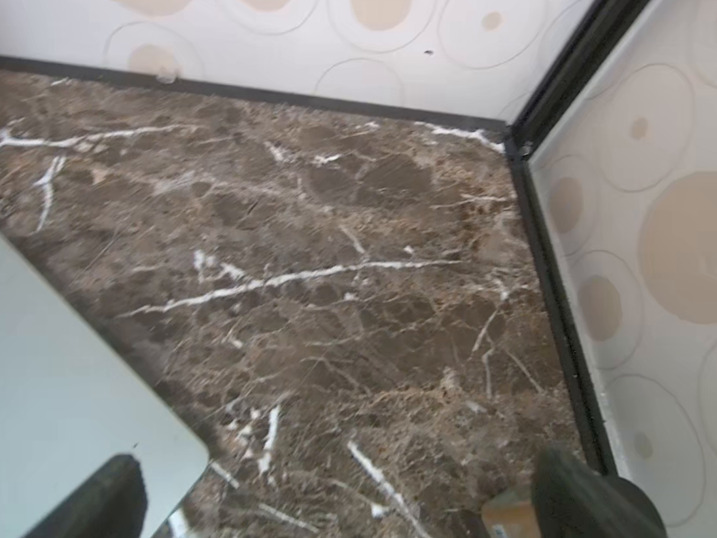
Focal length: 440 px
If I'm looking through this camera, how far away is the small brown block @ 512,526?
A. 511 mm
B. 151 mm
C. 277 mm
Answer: C.
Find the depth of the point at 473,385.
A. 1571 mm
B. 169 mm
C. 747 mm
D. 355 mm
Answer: D.
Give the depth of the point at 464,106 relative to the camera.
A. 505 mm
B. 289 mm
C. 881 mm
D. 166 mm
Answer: A.
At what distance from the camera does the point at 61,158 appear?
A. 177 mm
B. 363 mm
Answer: B.
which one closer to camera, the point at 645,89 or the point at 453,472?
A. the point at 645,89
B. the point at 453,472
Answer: B.
